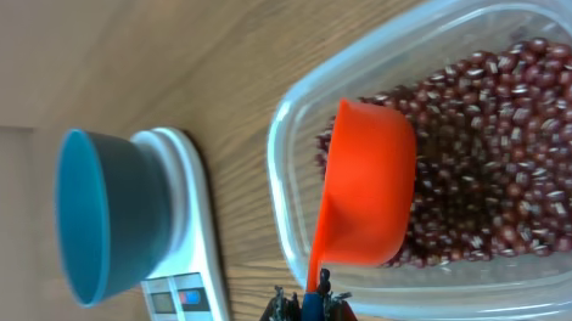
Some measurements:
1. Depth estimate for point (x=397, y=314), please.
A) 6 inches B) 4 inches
A
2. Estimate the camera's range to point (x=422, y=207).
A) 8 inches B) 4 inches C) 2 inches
A
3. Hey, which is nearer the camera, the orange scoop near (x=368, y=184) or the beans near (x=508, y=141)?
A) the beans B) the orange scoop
B
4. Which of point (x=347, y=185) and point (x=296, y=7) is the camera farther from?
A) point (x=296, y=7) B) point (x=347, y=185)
A
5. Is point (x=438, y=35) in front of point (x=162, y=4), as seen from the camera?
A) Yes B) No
A
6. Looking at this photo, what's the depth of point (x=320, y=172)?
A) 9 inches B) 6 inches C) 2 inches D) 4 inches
A
